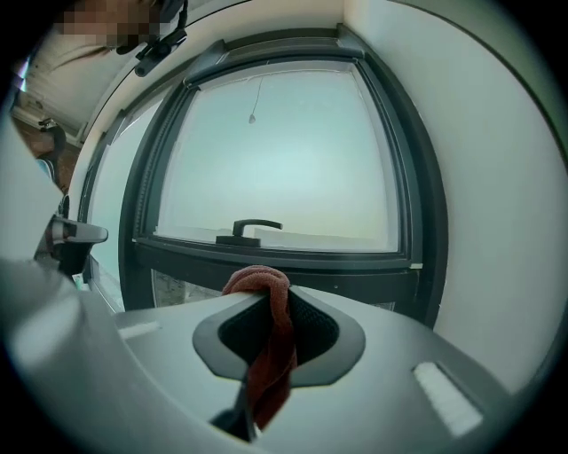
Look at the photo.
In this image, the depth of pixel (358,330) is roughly 5 centimetres.
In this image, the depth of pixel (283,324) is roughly 9 centimetres.
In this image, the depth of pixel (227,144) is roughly 40 centimetres.
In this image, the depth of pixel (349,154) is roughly 34 centimetres.
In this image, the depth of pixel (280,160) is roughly 36 centimetres.
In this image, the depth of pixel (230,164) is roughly 38 centimetres.
